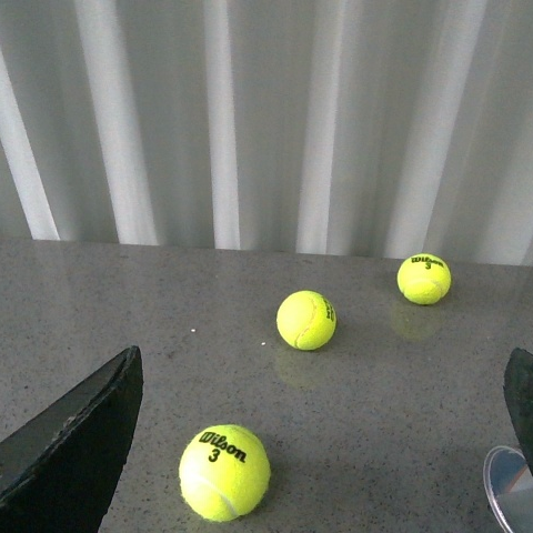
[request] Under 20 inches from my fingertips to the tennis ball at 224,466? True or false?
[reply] True.
